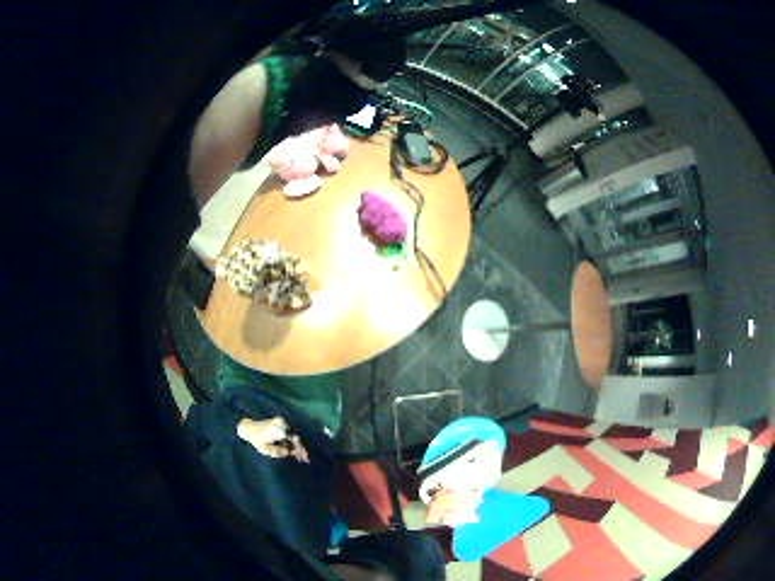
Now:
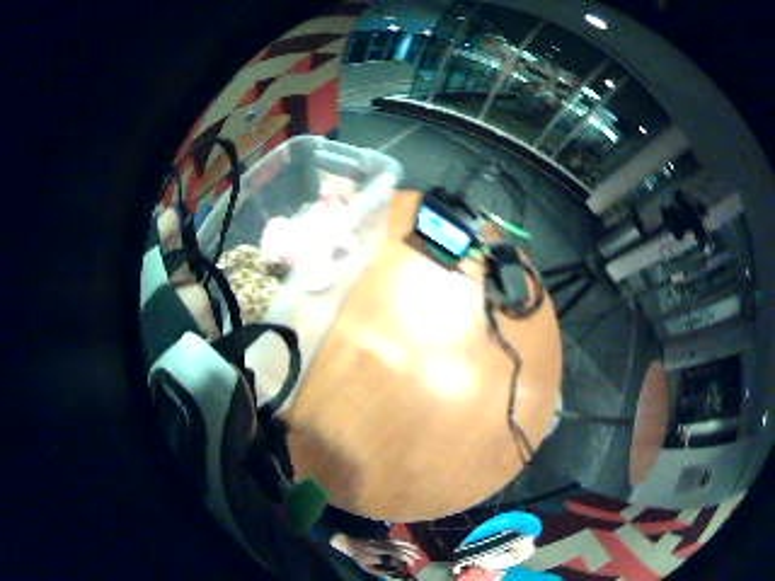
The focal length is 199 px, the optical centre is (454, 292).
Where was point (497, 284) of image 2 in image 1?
[402, 147]
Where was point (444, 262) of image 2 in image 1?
[362, 136]
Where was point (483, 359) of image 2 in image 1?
[388, 194]
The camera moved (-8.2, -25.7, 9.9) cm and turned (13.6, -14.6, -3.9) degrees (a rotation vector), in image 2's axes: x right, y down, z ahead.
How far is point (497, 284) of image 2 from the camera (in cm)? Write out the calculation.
Same point in image 1: (402, 147)
Lens distortion: too large to triangulate
Depth by eye: about 42.8 cm
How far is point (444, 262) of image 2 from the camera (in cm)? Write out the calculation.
Same point in image 1: (362, 136)
Lens distortion: too large to triangulate
Depth by eye: about 41.0 cm
